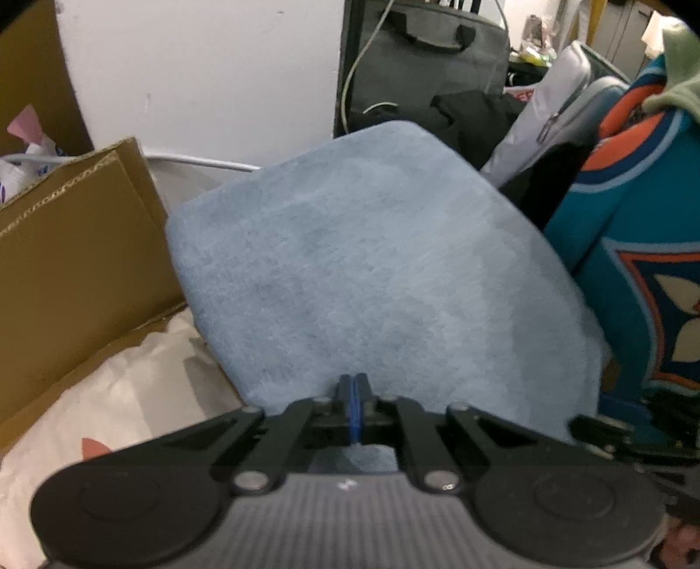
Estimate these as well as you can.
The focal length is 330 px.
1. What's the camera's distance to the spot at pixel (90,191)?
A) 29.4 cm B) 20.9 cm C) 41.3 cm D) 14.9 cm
D)
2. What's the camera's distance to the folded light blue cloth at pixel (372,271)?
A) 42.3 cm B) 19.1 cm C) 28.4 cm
B)
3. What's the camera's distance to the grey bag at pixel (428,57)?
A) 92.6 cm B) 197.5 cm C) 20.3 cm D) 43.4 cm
D)
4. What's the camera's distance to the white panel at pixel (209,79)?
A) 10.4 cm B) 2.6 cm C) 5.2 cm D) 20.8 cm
D)
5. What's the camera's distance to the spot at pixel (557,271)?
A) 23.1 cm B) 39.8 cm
A)
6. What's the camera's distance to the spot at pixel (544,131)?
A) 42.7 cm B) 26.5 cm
B)
